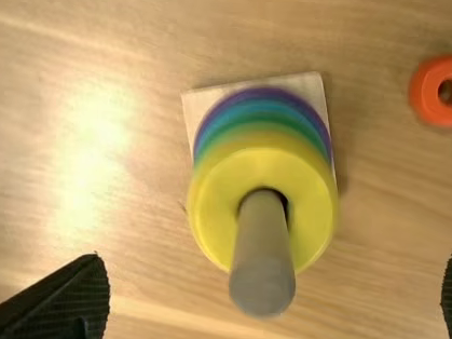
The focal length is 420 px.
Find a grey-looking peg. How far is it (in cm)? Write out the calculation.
Position in the image: (261, 258)
Edge pixels: (234, 253), (290, 253)
Size in pixels = 290 − 234 = 56 px
Actual size ≈ 1.3 cm
Depth = focal length × actual size ÷ size in pixels = 420 × 1.3 ÷ 56 = 9.8 cm
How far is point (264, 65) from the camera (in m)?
0.26
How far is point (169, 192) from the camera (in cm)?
27.2
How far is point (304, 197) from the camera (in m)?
0.13
